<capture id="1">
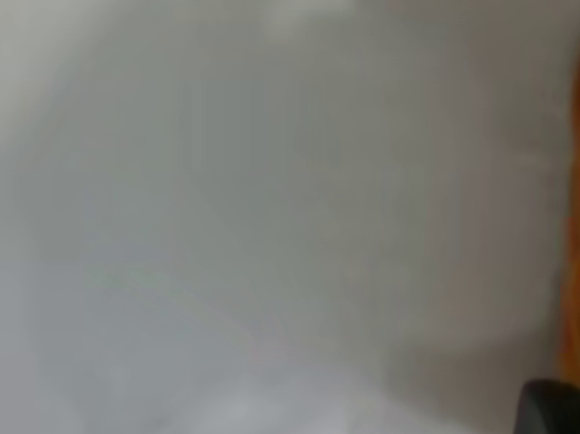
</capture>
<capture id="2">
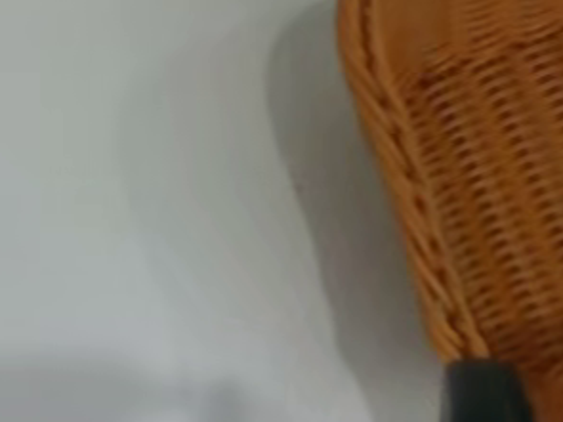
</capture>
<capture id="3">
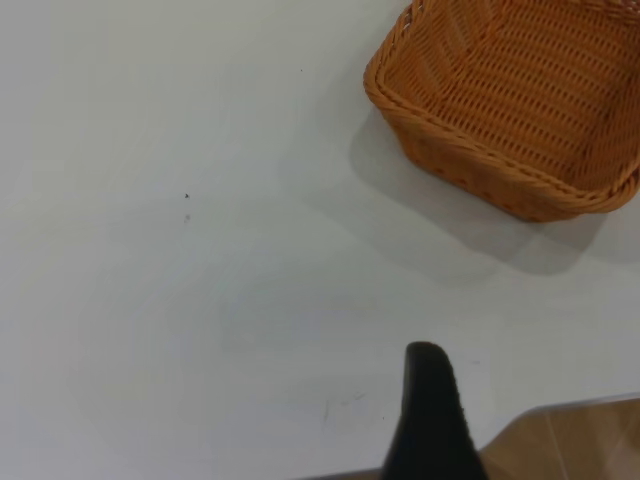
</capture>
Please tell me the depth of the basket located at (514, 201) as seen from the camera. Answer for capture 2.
42.5 cm
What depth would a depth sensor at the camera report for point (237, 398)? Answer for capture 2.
41.4 cm
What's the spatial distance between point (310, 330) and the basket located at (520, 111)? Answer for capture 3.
26.1 cm
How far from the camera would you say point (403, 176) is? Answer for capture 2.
36.5 cm
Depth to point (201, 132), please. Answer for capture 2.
43.2 cm
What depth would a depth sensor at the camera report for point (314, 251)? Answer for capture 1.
14.6 cm
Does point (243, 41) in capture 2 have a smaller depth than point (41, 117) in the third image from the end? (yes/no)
no
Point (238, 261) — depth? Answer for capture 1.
14.4 cm
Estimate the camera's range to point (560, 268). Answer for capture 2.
42.2 cm
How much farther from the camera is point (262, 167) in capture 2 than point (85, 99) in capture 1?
30.1 cm
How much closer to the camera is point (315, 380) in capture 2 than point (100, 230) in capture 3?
6.8 cm
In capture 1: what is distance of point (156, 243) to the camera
14.0 cm
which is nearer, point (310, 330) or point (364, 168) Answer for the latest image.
point (310, 330)
